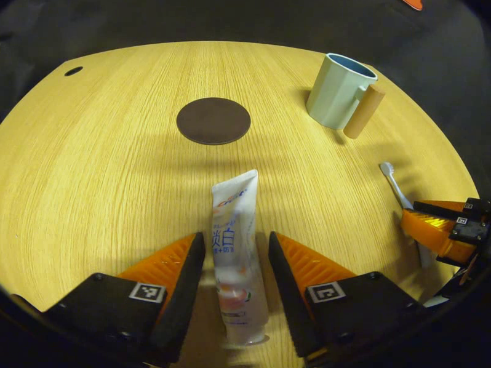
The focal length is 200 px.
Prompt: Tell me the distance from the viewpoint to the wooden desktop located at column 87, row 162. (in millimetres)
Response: around 165mm

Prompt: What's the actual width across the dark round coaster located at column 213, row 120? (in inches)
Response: around 3.4in

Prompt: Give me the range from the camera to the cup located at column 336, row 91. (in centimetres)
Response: around 19.7cm

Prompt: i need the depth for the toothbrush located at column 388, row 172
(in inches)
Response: around 7.6in

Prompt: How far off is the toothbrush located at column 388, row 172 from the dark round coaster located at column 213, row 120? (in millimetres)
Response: around 229mm

